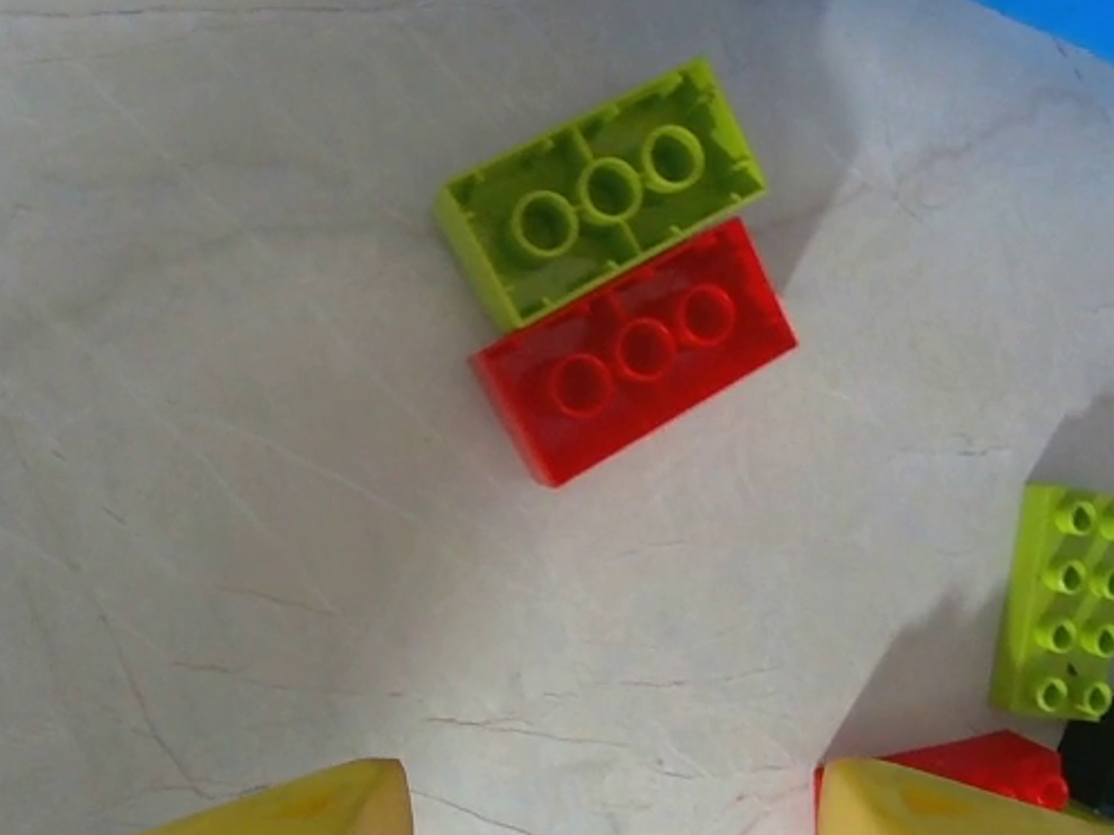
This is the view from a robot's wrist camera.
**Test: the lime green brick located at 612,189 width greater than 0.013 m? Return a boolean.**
true

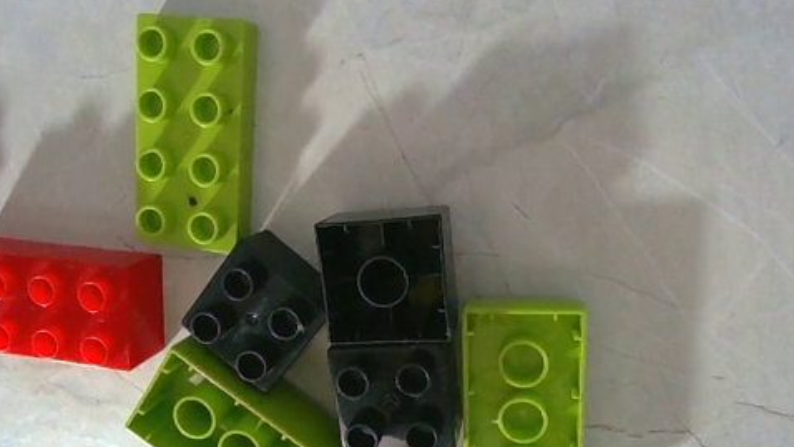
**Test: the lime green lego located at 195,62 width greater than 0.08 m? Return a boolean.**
false

